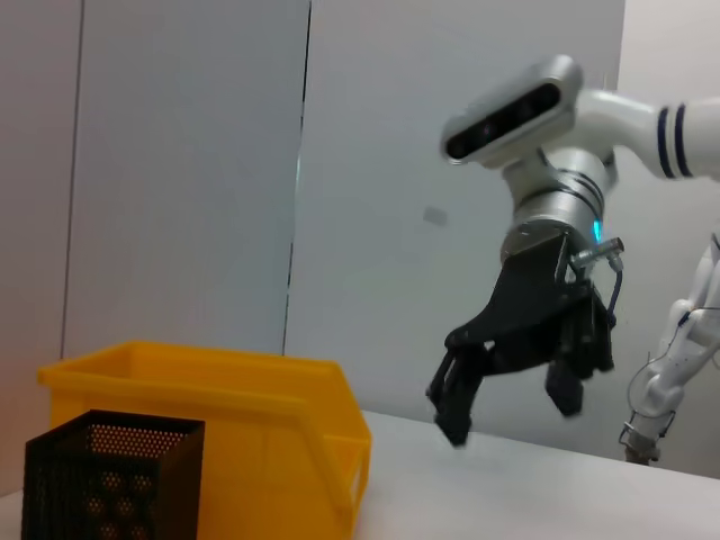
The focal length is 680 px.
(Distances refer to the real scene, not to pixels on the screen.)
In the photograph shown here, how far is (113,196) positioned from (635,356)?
2.24 meters

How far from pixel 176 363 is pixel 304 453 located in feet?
0.61

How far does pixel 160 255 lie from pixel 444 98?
41.8 cm

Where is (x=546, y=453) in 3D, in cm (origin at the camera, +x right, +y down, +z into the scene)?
(22.1, 20.6, 78.7)

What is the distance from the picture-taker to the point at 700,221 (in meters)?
2.38

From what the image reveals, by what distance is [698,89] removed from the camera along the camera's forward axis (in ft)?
7.54

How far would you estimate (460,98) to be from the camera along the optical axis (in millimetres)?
875

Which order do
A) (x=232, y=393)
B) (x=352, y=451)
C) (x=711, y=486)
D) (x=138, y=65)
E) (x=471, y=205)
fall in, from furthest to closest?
(x=471, y=205) → (x=711, y=486) → (x=138, y=65) → (x=352, y=451) → (x=232, y=393)

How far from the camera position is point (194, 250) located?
2.454 feet

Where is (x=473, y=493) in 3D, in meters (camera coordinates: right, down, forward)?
(0.112, 0.206, 0.643)

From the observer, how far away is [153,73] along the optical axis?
2.168 ft

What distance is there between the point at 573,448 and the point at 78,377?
609 millimetres

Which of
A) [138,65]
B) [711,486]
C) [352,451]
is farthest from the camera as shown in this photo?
[711,486]

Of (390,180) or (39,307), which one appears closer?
(39,307)

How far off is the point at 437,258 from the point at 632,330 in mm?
1809

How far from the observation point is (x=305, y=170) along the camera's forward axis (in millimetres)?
944

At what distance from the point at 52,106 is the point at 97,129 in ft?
0.17

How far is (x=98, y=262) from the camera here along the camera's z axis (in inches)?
24.35

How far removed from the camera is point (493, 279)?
0.87 meters

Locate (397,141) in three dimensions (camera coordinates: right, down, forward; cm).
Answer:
(5.9, -17.4, 90.3)

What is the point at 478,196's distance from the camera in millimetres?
873

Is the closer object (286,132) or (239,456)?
(239,456)

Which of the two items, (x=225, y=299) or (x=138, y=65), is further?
(x=225, y=299)
